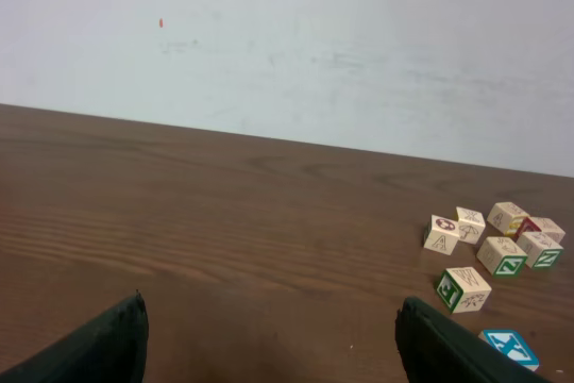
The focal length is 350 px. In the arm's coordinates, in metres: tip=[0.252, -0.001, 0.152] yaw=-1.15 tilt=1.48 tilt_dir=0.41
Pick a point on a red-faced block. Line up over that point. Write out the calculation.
Red-faced block: at (526, 227)
Spot straight below the gripper: below the picture
Error right in the picture ~ 0.328 m
Error up in the picture ~ 0.272 m
Picture right, in the arm's axes = (cos(yaw), sin(yaw)) = (cos(-1.15), sin(-1.15)) = (0.408, -0.913)
Picture up, in the arm's axes = (-sin(yaw), cos(yaw)) = (0.913, 0.408)
Move = error right * picture right + error up * picture up = 0.328 * (0.408, -0.913) + 0.272 * (0.913, 0.408) = (0.382, -0.188) m
New position = tip + move = (0.252, -0.001) + (0.382, -0.188) = (0.634, -0.189) m
Length of the move = sqrt(0.382**2 + (-0.188)**2) = 0.426 m
Lined up to begin with (within 0.02 m)? 0.426 >= 0.02, so no
